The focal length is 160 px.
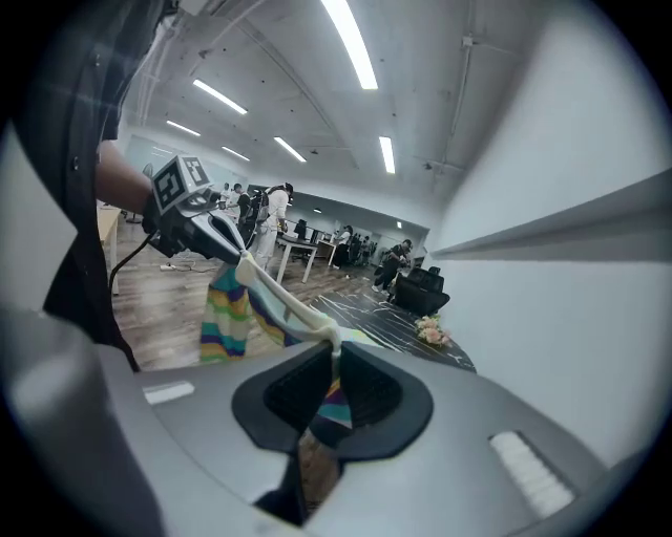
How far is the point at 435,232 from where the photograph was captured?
12.578ft

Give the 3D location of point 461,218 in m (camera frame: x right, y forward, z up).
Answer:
(1.791, 1.949, 0.653)

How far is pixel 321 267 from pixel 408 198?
3.195 meters

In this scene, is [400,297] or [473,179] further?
[473,179]

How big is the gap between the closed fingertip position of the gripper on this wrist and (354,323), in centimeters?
54.5

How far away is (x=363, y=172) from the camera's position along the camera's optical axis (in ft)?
14.149

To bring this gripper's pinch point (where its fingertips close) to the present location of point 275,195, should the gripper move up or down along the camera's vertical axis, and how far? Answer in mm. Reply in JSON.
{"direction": "up", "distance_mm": 987}

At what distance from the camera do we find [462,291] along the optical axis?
1485 mm

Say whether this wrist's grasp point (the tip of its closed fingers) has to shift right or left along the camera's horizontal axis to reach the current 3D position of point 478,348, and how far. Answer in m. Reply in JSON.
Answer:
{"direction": "right", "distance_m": 0.962}

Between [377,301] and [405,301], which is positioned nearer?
[377,301]

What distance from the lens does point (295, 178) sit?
502.2cm

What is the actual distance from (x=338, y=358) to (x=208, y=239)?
0.797 feet

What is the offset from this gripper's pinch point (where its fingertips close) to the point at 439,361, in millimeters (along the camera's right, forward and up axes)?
(391, 387, -326)

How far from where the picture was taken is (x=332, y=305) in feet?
2.339

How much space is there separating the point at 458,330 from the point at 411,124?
3110 millimetres

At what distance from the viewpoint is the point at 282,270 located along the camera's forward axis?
225.8 cm

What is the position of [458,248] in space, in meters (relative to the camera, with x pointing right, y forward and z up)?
(1.673, 1.925, 0.212)

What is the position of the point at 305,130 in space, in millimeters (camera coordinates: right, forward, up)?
(-877, 3286, 3372)

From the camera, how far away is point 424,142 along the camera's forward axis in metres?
2.284

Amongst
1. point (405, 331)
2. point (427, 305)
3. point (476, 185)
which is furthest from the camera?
point (476, 185)

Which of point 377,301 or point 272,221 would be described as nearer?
point 377,301

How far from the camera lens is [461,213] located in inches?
78.79

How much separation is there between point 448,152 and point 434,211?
1879 millimetres

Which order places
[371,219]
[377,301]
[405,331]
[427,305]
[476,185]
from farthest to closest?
1. [371,219]
2. [476,185]
3. [427,305]
4. [377,301]
5. [405,331]

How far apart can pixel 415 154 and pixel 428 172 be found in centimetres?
60.5

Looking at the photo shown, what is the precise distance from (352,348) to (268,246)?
2291 millimetres

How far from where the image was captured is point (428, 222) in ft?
12.858
